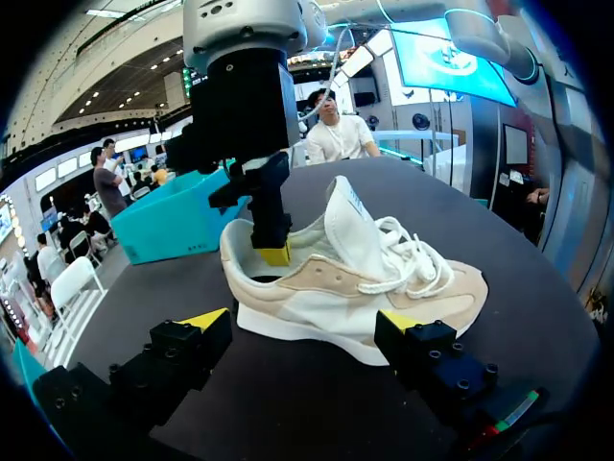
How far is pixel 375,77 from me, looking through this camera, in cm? 409.3 cm
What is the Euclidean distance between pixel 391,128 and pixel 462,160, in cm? 346.2 cm
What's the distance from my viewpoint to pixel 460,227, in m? 0.316 m
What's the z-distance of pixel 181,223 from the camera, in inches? 14.1 in
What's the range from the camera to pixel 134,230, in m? 0.353 m
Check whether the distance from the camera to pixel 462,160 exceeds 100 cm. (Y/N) Y
